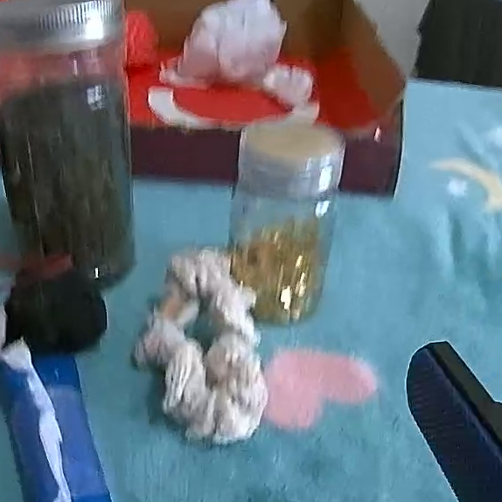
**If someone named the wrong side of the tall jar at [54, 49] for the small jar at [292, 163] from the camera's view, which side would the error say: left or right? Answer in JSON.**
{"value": "left"}

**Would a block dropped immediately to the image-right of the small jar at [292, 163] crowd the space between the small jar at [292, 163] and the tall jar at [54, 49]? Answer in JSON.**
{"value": "no"}

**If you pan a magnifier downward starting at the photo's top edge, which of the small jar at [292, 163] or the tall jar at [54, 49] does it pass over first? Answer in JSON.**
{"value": "the tall jar"}

